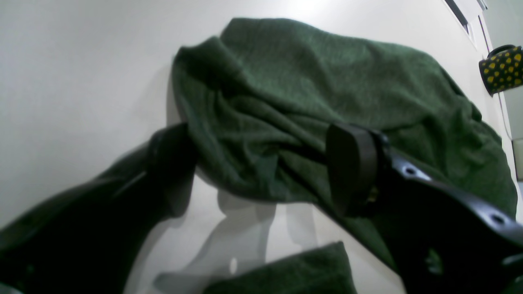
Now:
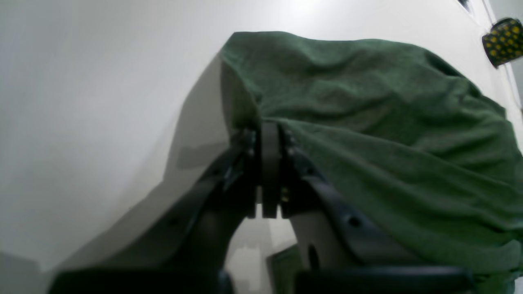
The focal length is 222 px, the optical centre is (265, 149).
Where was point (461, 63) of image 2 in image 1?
[462, 83]
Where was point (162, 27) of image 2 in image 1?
out of view
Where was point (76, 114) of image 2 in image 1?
out of view
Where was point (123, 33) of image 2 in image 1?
out of view
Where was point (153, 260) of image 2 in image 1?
on the gripper
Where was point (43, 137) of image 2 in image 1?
out of view
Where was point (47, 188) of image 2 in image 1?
out of view
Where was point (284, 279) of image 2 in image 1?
out of view
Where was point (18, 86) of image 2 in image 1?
out of view
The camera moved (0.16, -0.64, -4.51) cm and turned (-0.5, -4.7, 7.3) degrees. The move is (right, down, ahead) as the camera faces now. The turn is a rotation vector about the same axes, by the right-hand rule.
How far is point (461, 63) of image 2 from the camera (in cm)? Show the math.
Same point in image 1: (462, 83)
Lens distortion: small
Without the rotation = (462, 83) rotated by (0.5, 4.7, -7.3) degrees = (487, 48)
Shift in x = 487 - 461 = 26 px
Pixels from centre = 487 - 265 = 222 px
Depth = (focal length × move right - pixels from centre × move ahead) / shift = (222 × 0.16 - 222 × (-4.51)) / 26 = (35.52 - (-1001.22)) / 26 = 1036.74 / 26 = 39.9 cm
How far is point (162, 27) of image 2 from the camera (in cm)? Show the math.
Same point in image 1: out of view, so can't triangulate
Estimated depth ≈ 17.0 cm
